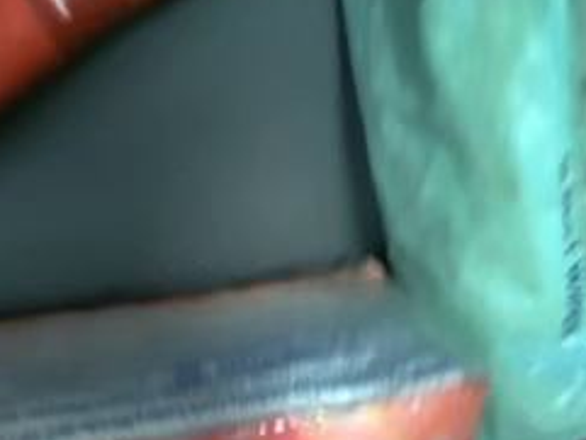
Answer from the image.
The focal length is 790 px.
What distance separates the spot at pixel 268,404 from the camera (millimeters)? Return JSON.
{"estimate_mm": 76}

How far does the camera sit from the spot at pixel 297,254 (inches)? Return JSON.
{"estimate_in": 3.9}

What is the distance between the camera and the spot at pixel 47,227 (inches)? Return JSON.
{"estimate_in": 3.4}

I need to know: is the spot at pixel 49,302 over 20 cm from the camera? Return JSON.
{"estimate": false}

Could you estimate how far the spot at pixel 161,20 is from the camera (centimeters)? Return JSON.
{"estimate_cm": 8.4}

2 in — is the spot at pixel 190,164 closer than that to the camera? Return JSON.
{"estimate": false}

